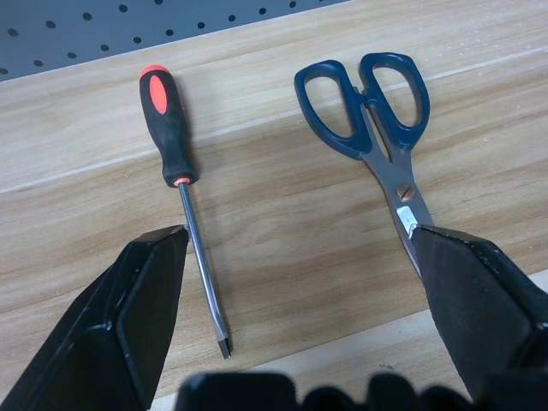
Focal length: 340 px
How far does the surface at (546, 269) lie from the point of view of this shot? Give it in cm. Roughly is fine.
17
Please report the distance between the lens and the blue-handled scissors near (380, 129). Give it in cm. Roughly is fine.
20
If I'm looking through this camera, how far away is the screwdriver near (175, 180)? Give it in cm. Roughly is fine.
18
Camera-wise, the surface at (216, 168) or the surface at (125, 56), which is closer?
surface at (216, 168)
What's the as-the-crow-flies distance from the blue-handled scissors near (380, 129) to the screwdriver near (175, 180)? Give it in cm. Roughly is fine.
12
Who is nearer to the camera, the surface at (193, 27) or the surface at (220, 213)?
surface at (220, 213)
How far does the camera sit from the surface at (39, 321)? Give it in cm. Roughly is fine.
16
